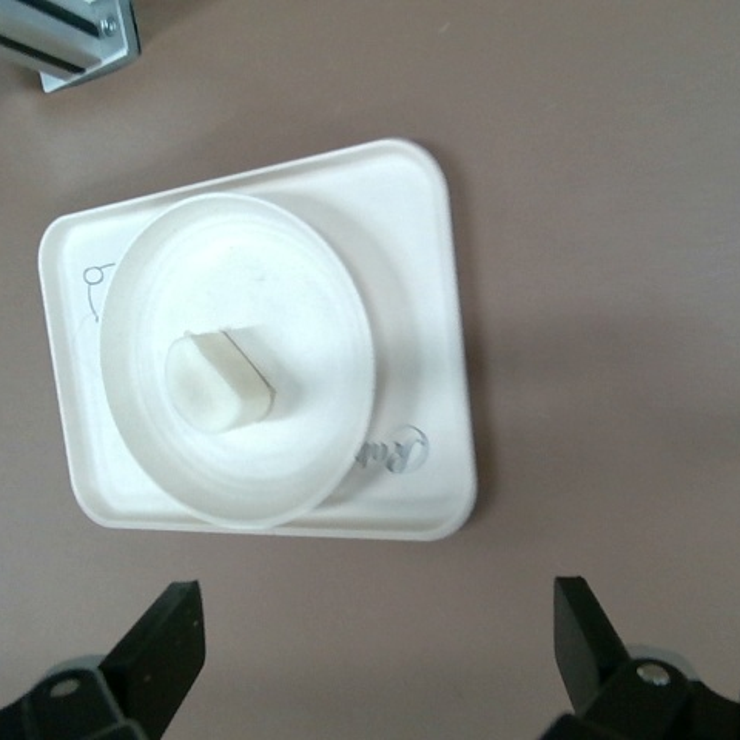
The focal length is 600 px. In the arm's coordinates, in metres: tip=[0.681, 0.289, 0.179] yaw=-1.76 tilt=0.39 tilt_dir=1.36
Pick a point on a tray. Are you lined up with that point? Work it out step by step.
Tray: pixel (424, 230)
Spot straight below the gripper: (517, 449)
Offset right in the image ≈ -0.049 m
Offset up in the image ≈ 0.119 m
Image right, in the arm's axes = (cos(yaw), sin(yaw)) = (cos(-1.76), sin(-1.76)) = (-0.188, -0.982)
Image up, in the arm's axes = (-sin(yaw), cos(yaw)) = (0.982, -0.188)
Move = offset right · image right + offset up · image up = -0.049 · (-0.188, -0.982) + 0.119 · (0.982, -0.188) = (0.126, 0.026) m
New position = tip + move = (0.681, 0.289) + (0.126, 0.026) = (0.807, 0.315) m
Distance to move = √(0.126² + 0.026²) = 0.129 m
Lined up (within 0.02 m)? 0.129 ≥ 0.02, so no
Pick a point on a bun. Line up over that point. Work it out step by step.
Bun: pixel (221, 381)
Spot straight below the gripper: (517, 449)
Offset right in the image ≈ -0.162 m
Offset up in the image ≈ 0.037 m
Image right, in the arm's axes = (cos(yaw), sin(yaw)) = (cos(-1.76), sin(-1.76)) = (-0.188, -0.982)
Image up, in the arm's axes = (-sin(yaw), cos(yaw)) = (0.982, -0.188)
Move = offset right · image right + offset up · image up = -0.162 · (-0.188, -0.982) + 0.037 · (0.982, -0.188) = (0.067, 0.152) m
New position = tip + move = (0.681, 0.289) + (0.067, 0.152) = (0.748, 0.441) m
Distance to move = √(0.067² + 0.152²) = 0.166 m
Already lined up (within 0.02 m)? 0.166 ≥ 0.02, so no
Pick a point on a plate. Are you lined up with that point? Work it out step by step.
Plate: pixel (306, 276)
Spot straight below the gripper: (517, 449)
Offset right in the image ≈ -0.123 m
Offset up in the image ≈ 0.097 m
Image right, in the arm's axes = (cos(yaw), sin(yaw)) = (cos(-1.76), sin(-1.76)) = (-0.188, -0.982)
Image up, in the arm's axes = (-sin(yaw), cos(yaw)) = (0.982, -0.188)
Move = offset right · image right + offset up · image up = -0.123 · (-0.188, -0.982) + 0.097 · (0.982, -0.188) = (0.118, 0.103) m
New position = tip + move = (0.681, 0.289) + (0.118, 0.103) = (0.799, 0.392) m
Distance to move = √(0.118² + 0.103²) = 0.157 m
Lined up (within 0.02 m)? 0.157 ≥ 0.02, so no
